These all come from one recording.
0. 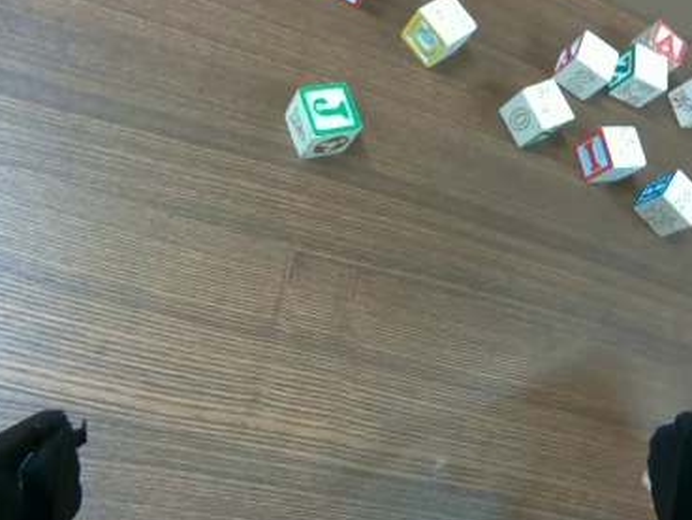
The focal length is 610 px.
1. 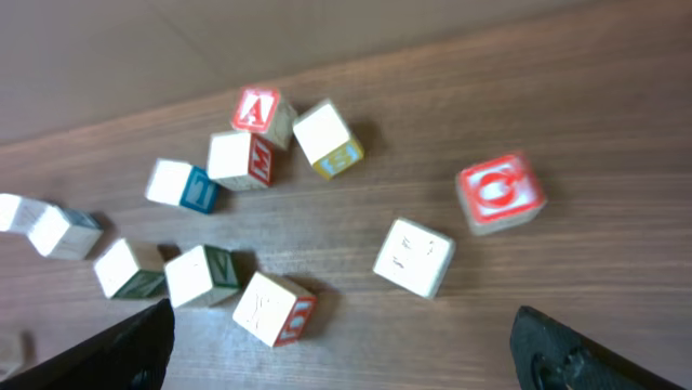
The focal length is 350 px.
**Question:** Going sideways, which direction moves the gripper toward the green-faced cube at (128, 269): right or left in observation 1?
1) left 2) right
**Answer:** 1

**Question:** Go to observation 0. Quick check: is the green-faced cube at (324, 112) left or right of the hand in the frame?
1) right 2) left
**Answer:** 2

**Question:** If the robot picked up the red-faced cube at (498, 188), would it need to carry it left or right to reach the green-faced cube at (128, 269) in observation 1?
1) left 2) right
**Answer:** 1

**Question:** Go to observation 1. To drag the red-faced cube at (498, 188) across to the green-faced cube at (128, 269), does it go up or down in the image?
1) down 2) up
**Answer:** 1

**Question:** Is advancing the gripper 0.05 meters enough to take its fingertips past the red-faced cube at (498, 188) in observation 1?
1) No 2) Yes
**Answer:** 1

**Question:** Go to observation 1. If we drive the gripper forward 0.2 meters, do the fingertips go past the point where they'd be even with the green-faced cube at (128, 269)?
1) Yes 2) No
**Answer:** 1

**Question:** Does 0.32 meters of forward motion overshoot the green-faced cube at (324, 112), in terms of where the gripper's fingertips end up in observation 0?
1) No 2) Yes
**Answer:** 2

